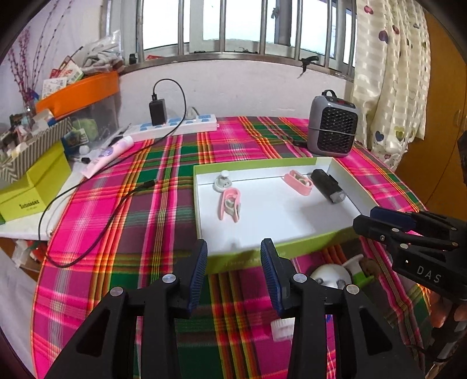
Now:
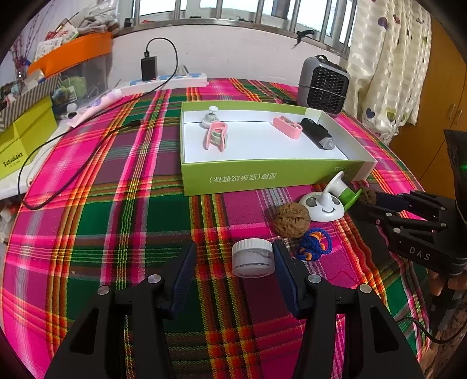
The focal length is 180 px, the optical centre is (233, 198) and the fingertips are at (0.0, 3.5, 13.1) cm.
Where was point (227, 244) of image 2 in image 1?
[242, 316]
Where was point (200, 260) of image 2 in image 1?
[220, 330]
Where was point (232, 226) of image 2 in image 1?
[246, 300]
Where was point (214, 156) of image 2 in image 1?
[229, 229]
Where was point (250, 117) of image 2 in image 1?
[262, 175]
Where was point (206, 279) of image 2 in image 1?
[225, 344]
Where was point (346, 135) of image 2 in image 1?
[356, 184]
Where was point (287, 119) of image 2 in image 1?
[298, 173]
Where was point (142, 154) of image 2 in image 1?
[160, 223]
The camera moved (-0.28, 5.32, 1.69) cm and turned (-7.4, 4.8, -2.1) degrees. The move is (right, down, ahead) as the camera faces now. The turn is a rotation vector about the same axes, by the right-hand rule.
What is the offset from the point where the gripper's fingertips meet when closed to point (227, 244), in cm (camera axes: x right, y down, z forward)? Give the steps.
In image 1: (242, 316)
Lens distortion: too large to triangulate
Depth by eye ≈ 13.1 cm
Right of the camera = (x - centre x) · depth / focal length = (227 - 233) · 13.1 / 180 = -0.4 cm
Down from the camera = (y - centre y) · depth / focal length = (244 - 198) · 13.1 / 180 = 3.3 cm
Offset = (right, down, depth) - fingertips = (-0.4, 3.3, 13.1) - (0.0, 3.5, 13.1) = (-0.4, -0.2, 0.0) cm
Between the fingers? yes
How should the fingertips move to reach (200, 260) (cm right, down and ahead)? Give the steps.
In image 1: (220, 330)
Lens distortion: too large to triangulate
Depth by eye ≈ 12.0 cm
Right of the camera ≈ -2.3 cm
Down from the camera ≈ 4.4 cm
Offset = (right, down, depth) - fingertips = (-2.3, 4.4, 12.0) - (0.0, 3.5, 13.1) = (-2.3, 0.9, -1.1) cm
Between the fingers? maybe
